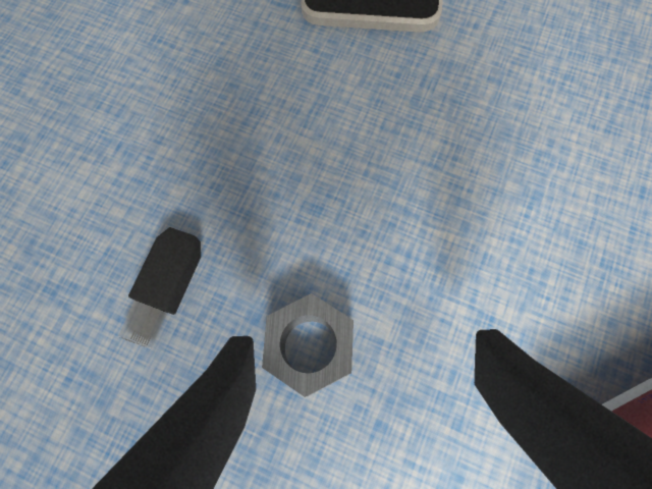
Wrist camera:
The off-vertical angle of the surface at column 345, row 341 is 90 deg.
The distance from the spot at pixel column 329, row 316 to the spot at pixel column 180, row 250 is 2.6 in.
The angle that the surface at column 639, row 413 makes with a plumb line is 31 deg.
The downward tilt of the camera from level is 73 deg.
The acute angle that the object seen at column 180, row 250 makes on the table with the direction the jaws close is 69 deg.
